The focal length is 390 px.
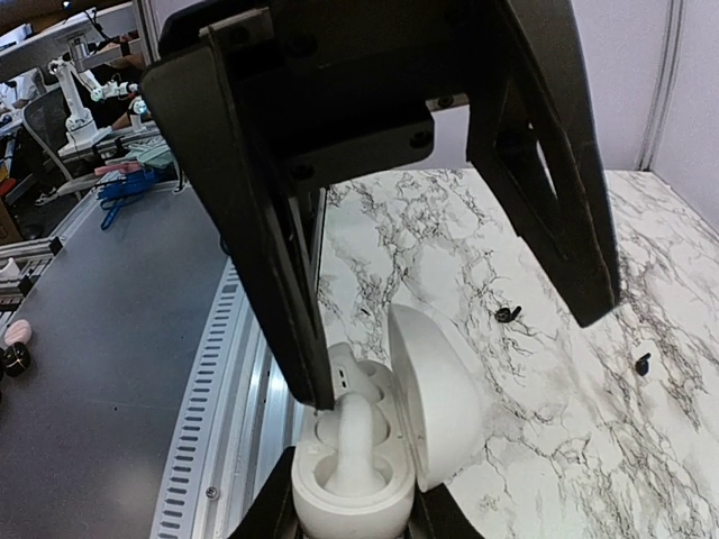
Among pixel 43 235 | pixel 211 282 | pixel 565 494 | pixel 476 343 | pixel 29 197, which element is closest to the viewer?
pixel 565 494

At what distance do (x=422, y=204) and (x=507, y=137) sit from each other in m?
0.491

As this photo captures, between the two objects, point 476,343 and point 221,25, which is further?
point 476,343

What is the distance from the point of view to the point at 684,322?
1.156 feet

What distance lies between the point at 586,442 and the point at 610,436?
27 millimetres

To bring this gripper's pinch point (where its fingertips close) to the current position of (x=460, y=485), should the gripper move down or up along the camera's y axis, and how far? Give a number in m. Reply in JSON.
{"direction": "down", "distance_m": 0.121}

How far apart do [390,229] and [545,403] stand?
1.026 feet

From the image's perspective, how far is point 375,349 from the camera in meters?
0.378

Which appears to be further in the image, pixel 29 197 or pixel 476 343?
pixel 29 197

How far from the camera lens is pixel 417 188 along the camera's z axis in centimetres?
62.3

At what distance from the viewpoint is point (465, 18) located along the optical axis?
3.08 inches

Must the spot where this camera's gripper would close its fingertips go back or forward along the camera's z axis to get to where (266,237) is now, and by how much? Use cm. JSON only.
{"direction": "back", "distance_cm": 2.8}

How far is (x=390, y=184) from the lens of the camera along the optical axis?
0.638 metres

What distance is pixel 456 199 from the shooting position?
590mm

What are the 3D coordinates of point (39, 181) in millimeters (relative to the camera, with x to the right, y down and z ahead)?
(-2622, -723, 2490)

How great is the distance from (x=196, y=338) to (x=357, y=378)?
362 millimetres

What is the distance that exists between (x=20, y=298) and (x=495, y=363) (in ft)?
2.315

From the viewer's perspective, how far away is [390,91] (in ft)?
0.346

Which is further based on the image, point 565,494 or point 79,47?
point 79,47

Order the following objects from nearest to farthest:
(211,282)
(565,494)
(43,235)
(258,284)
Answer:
(258,284) → (565,494) → (211,282) → (43,235)

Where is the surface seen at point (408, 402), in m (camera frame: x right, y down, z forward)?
(0.012, 0.028, 0.075)

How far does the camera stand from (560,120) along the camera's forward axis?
0.063 meters

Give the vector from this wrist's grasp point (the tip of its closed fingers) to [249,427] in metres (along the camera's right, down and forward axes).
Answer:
(-0.091, 0.092, 0.227)

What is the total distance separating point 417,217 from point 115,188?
1.946ft

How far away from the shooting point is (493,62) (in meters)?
0.081

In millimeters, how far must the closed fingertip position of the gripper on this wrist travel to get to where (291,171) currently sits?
88

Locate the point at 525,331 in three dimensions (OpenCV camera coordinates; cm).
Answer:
(18.6, 6.9, 37.9)
